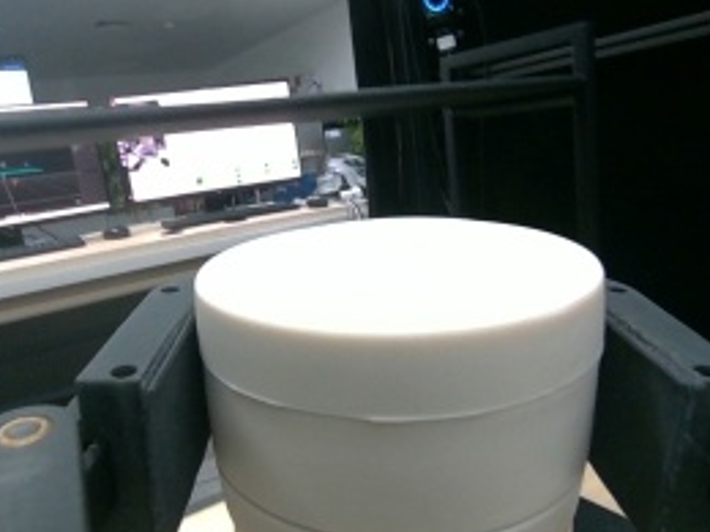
How distant is the spot at <664, 443> from the spot at <285, 399>?
(A) 23 millimeters
(B) 51 millimeters
(C) 11 millimeters
B
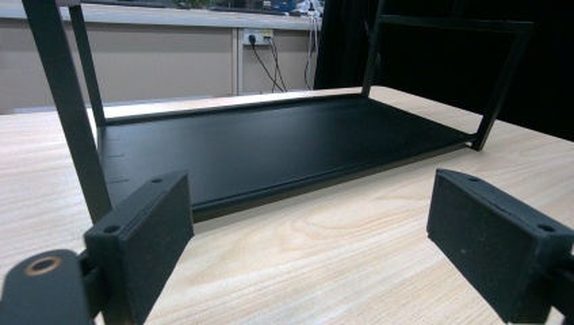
How distant is the spot at <339, 306> from the spot at <49, 221>?
(A) 147 millimeters
(B) 74 millimeters
A
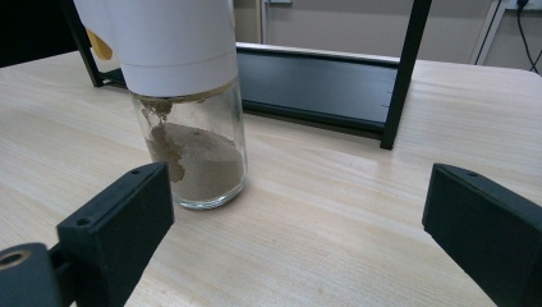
How distant is the spot at <173, 110> from the spot at <141, 21>?
(A) 110 millimeters
(B) 55 millimeters
B
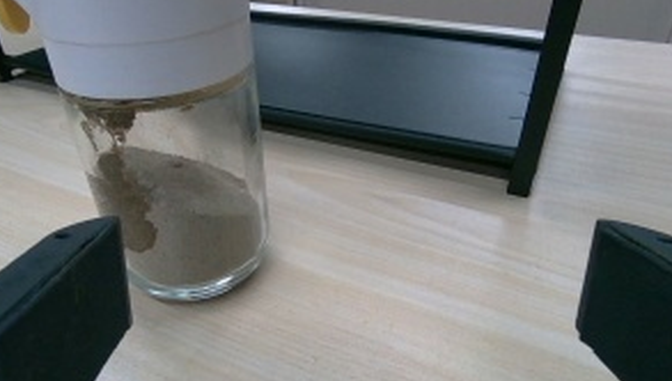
How distant is the spot at <138, 150> from the spot at <624, 175>?
(A) 326 millimeters
(B) 690 millimeters
(C) 1462 millimeters
A
